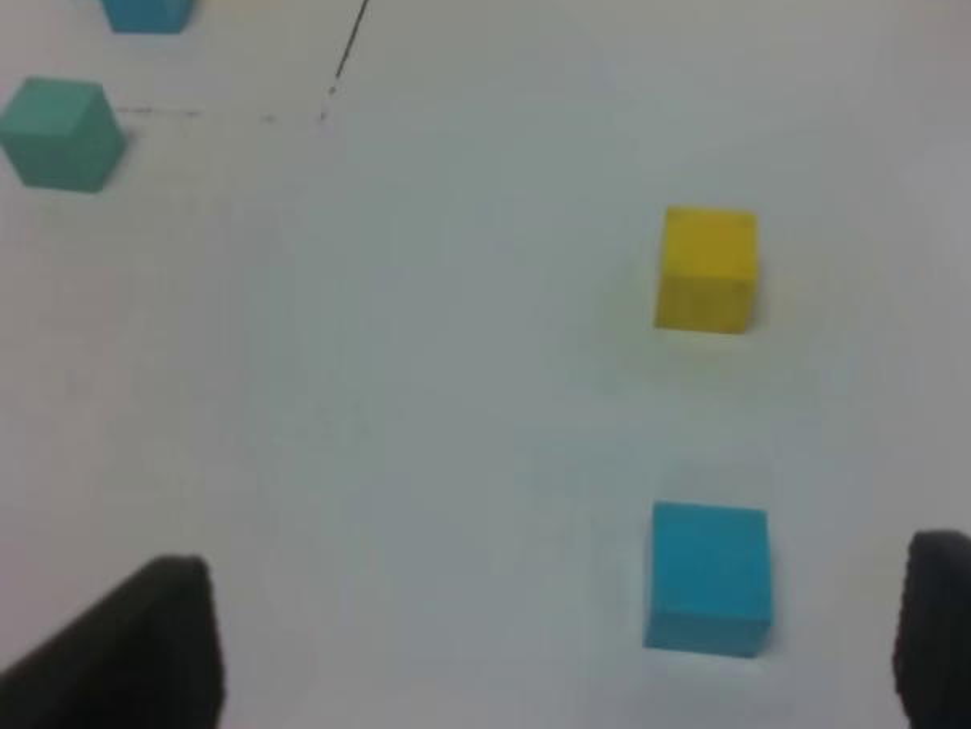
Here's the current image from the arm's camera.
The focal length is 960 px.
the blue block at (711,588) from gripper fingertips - 22 cm
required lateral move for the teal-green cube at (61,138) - left
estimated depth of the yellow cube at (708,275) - 41 cm
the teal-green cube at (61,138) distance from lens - 47 cm
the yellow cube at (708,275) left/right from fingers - right: 8 cm
